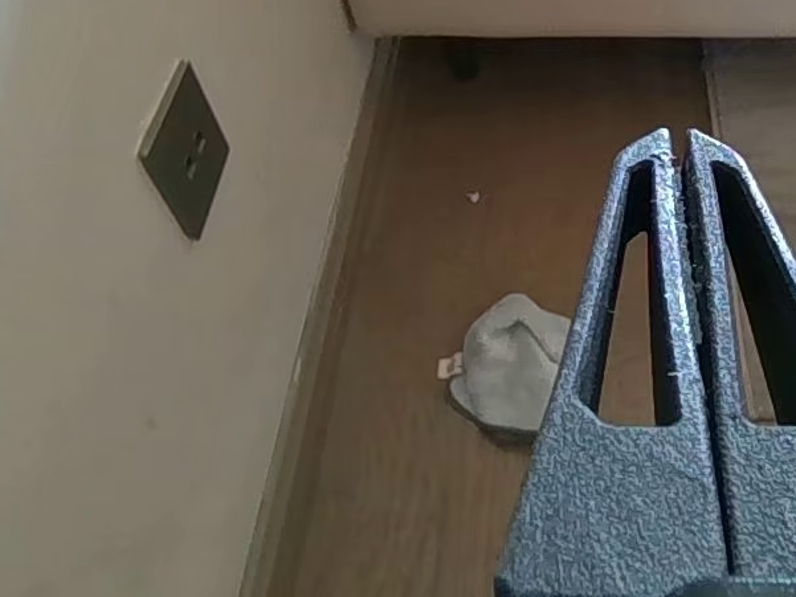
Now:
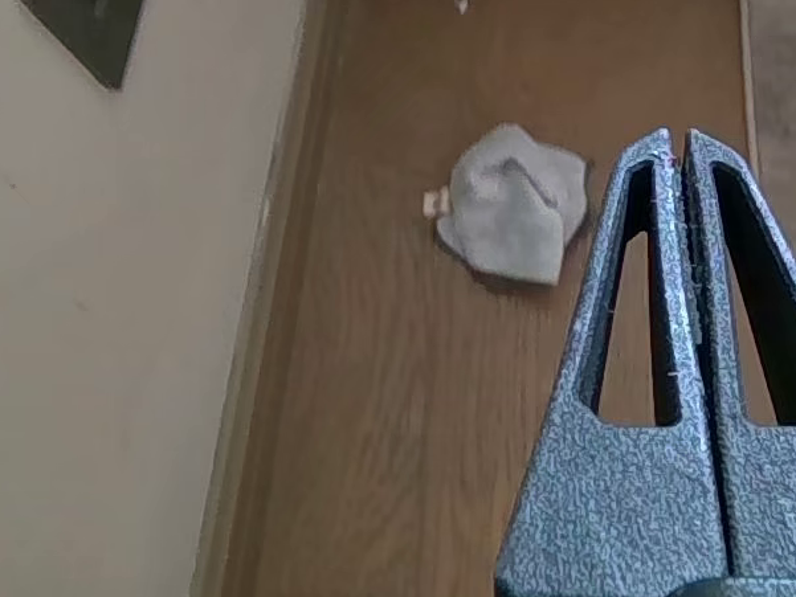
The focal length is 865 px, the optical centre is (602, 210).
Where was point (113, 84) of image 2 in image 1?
[194, 235]
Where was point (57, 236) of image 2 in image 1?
[142, 354]
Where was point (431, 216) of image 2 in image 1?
[445, 378]
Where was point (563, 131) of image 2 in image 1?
[564, 301]
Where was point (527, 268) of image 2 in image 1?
[533, 420]
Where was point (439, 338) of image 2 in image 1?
[450, 491]
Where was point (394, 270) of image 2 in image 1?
[409, 429]
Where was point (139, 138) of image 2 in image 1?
[207, 284]
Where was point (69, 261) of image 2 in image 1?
[147, 378]
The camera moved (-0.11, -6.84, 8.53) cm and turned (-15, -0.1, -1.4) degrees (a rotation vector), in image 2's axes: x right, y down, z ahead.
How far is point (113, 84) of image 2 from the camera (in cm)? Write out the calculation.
Same point in image 1: (194, 235)
Lens distortion: small
With the camera's turn undone = (194, 235) rotated by (15, 0.1, 1.4) degrees = (186, -6)
Disparity in y = -6 − 84 = -90 px
Pixels from centre = -6 − 210 = -216 px
Depth = (focal length × move down − pixels from centre × move ahead) ÷ disparity = (865 × (-6.84) − (-216) × 8.53) ÷ (-90) = (-5916.6 − (-1842.48)) ÷ (-90) = -4074.12 ÷ (-90) = 45.3 cm
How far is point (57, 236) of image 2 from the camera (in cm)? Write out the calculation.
Same point in image 1: (142, 354)
Lens distortion: small
With the camera's turn undone = (142, 354) rotated by (15, 0.1, 1.4) degrees = (147, 115)
Disparity in y = 115 − 236 = -121 px
Pixels from centre = 115 − 210 = -95 px
Depth = (focal length × move down − pixels from centre × move ahead) ÷ disparity = (865 × (-6.84) − (-95) × 8.53) ÷ (-121) = (-5916.6 − (-810.35)) ÷ (-121) = -5106.25 ÷ (-121) = 42.2 cm
